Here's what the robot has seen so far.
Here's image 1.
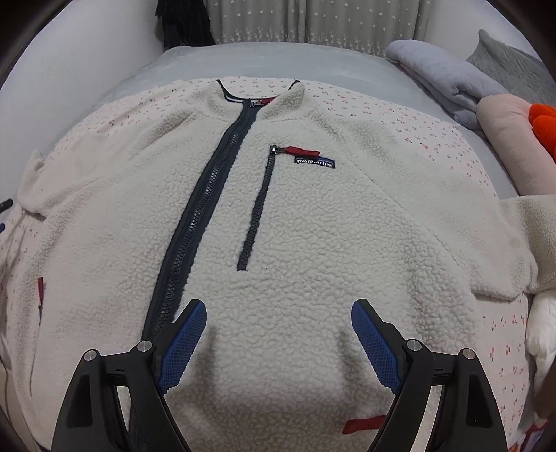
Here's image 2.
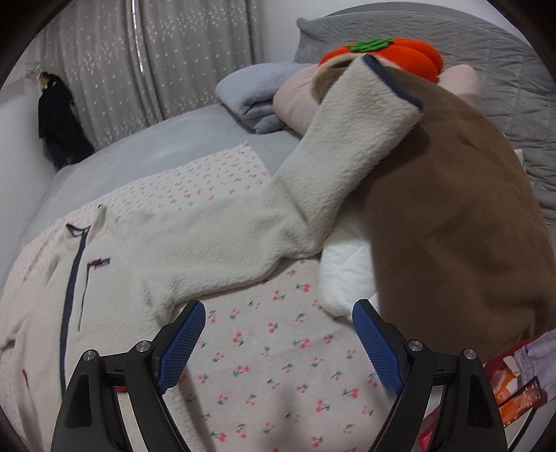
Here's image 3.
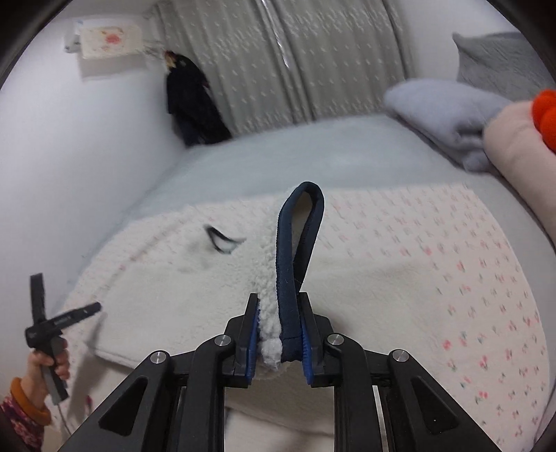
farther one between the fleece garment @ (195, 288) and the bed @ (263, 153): The bed
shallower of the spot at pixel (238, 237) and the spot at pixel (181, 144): The spot at pixel (238, 237)
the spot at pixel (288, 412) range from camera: 16.0 cm
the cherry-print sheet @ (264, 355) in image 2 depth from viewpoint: 22.9 cm
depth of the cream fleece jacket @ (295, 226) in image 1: 18.5 cm
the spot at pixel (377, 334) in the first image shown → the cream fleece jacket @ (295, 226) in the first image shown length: 12.1 cm
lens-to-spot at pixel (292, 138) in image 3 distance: 94.5 cm
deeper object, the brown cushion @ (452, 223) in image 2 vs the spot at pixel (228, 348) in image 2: The spot at pixel (228, 348) in image 2
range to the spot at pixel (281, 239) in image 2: 32.2 cm
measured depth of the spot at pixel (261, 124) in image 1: 26.4 cm
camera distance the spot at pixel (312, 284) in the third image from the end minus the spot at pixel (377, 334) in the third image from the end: 7.8 cm
